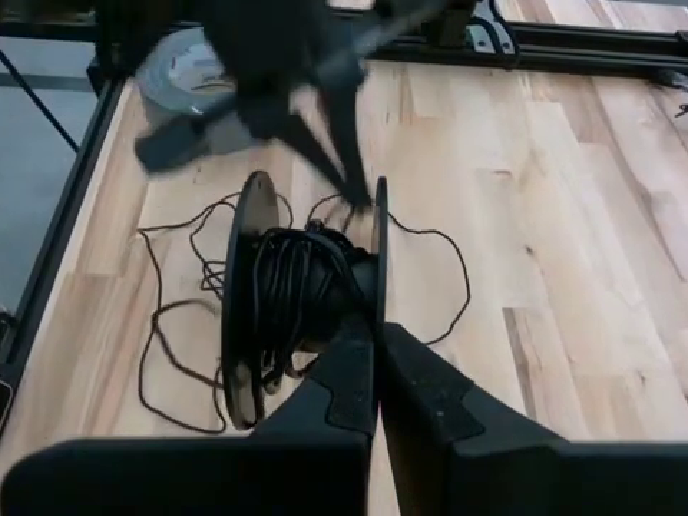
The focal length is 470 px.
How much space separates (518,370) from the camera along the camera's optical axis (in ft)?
1.180

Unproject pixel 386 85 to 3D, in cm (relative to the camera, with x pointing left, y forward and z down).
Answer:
(-4.8, 53.2, -19.8)

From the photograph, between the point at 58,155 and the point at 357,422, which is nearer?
the point at 357,422

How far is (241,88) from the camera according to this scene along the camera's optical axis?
0.776 ft

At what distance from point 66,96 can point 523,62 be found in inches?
61.22

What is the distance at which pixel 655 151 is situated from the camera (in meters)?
0.517

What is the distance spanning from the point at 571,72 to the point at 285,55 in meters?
0.485

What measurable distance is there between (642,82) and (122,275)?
637 millimetres

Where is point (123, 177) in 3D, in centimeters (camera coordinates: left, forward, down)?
(20.4, 42.2, -7.5)

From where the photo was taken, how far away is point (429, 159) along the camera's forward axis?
474 mm

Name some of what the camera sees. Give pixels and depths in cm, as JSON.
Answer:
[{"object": "table", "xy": [179, 344], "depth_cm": 34.2}]

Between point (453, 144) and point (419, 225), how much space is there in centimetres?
12.0

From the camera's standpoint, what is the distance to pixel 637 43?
1.984 ft

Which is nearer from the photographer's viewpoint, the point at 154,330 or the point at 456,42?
the point at 154,330

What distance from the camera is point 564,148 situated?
19.88 inches

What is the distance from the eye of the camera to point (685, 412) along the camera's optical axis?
0.355m

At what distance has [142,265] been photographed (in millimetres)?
375

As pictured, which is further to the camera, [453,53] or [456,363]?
[453,53]
